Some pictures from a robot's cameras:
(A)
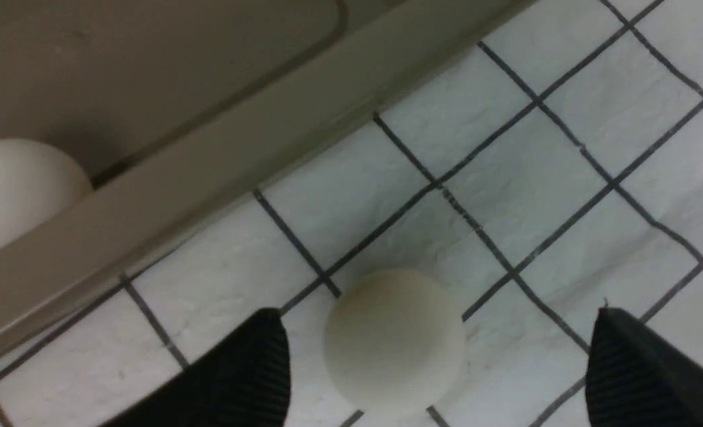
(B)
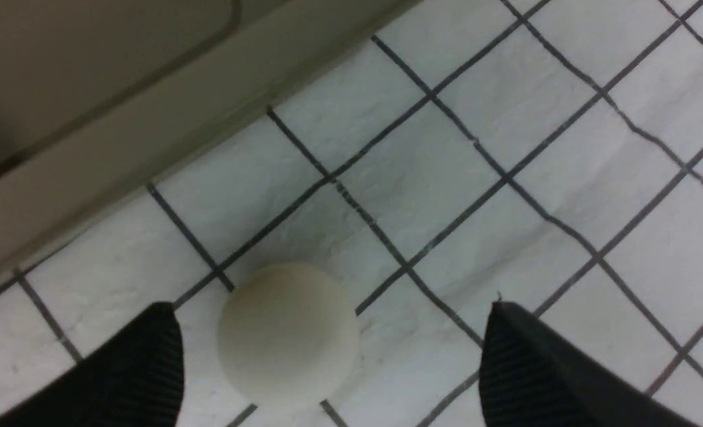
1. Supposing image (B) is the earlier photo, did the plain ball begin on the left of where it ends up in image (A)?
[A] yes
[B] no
[A]
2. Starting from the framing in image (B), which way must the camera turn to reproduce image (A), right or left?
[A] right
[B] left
[B]
